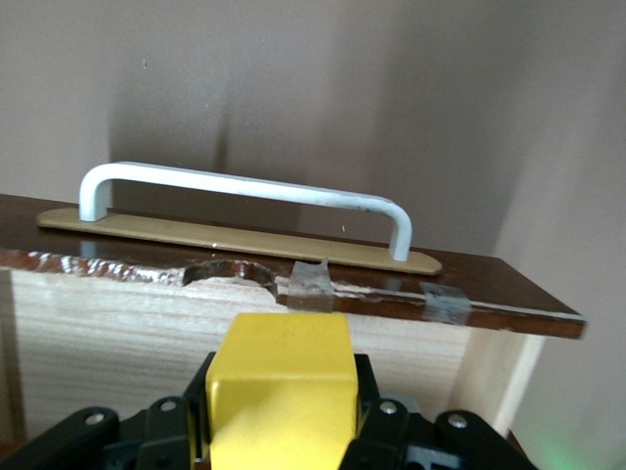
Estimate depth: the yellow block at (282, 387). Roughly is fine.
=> 13 cm
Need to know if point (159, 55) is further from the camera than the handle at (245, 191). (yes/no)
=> yes
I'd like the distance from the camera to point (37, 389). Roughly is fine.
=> 26 cm
